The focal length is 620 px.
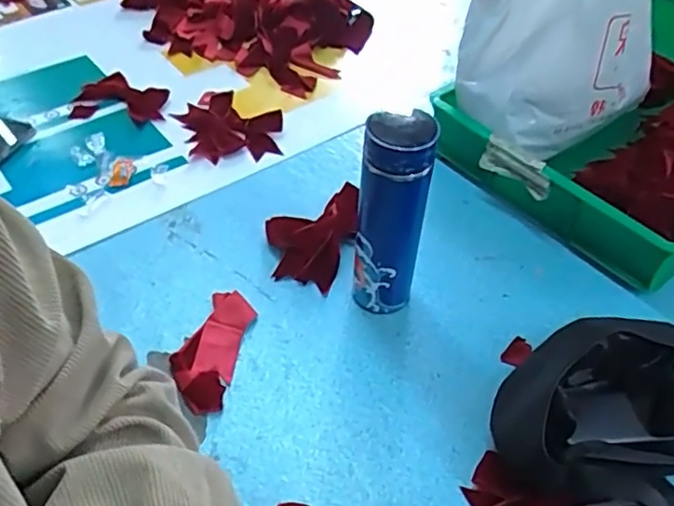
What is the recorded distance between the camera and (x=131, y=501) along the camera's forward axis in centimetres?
25.2

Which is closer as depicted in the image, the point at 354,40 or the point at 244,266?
the point at 244,266

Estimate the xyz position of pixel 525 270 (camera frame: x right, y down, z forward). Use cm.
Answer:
(21.7, 2.0, 71.5)

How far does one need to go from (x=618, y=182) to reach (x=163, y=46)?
71.7cm

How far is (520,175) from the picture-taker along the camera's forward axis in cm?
73.5

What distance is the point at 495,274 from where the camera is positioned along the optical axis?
2.318 ft

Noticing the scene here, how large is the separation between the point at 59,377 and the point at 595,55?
0.696m

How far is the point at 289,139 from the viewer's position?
85.9 centimetres

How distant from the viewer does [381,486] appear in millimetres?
540

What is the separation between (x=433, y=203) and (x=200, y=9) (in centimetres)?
54.9

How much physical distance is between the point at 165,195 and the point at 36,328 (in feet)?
1.832

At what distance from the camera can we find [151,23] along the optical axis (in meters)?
1.040

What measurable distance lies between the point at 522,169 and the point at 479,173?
63mm

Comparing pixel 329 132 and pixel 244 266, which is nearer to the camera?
pixel 244 266

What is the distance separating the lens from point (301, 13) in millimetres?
1002

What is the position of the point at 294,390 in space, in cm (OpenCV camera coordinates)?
(-4.1, 13.4, 60.5)

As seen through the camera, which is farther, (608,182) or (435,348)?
(608,182)

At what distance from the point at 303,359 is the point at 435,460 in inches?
6.32

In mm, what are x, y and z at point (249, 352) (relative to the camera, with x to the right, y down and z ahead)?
(-89, 101, 631)

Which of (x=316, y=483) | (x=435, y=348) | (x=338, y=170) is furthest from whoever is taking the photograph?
(x=338, y=170)

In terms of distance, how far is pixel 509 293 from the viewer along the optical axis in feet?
2.249

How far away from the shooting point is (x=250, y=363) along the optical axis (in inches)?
24.47

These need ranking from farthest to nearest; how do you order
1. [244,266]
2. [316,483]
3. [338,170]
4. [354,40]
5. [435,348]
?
[354,40]
[338,170]
[244,266]
[435,348]
[316,483]
